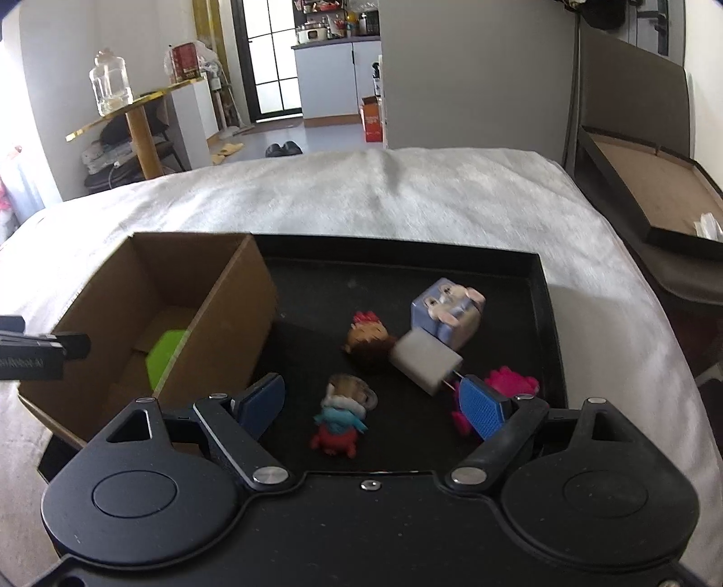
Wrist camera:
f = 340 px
Measured from the camera, the surface at 348,51 is 2039 millimetres away.
As the crow flies, the surface at 348,51 to the surface at 584,183 is 2260 millimetres.
In the real scene, the surface at 140,171 and the surface at 292,76 are separated by 2041 millimetres, point to point.
